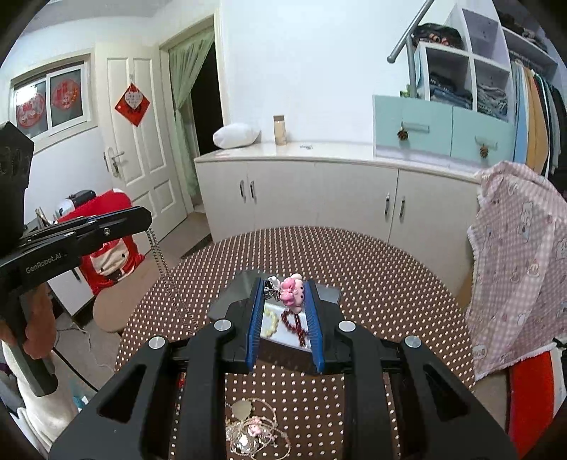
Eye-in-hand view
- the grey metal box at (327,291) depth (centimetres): 26.2
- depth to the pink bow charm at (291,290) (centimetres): 11.5
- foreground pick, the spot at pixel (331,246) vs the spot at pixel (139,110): spot at pixel (331,246)
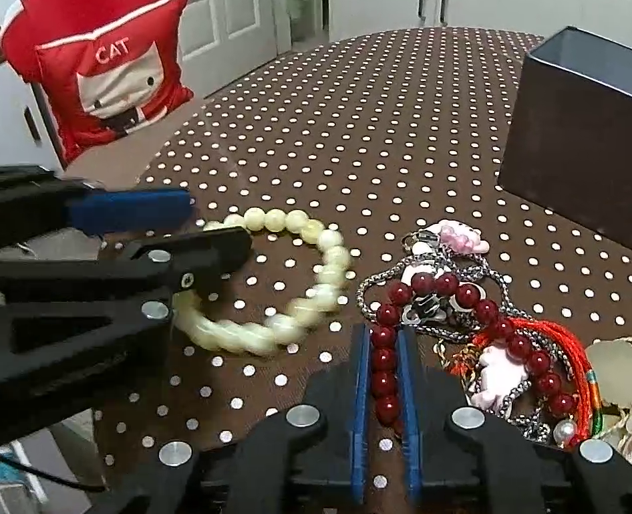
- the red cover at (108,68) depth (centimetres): 73.2
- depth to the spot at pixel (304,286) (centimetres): 15.0
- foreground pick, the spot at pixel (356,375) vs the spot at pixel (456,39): spot at pixel (356,375)
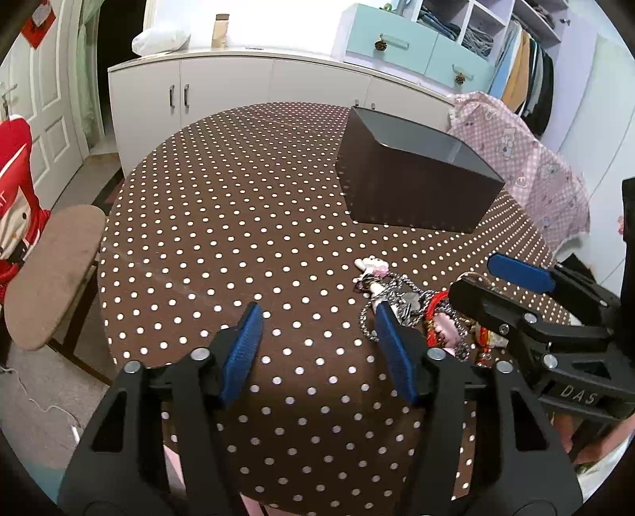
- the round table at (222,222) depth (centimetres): 16.1
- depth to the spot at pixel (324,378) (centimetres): 10.7
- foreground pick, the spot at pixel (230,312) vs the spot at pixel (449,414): spot at pixel (449,414)
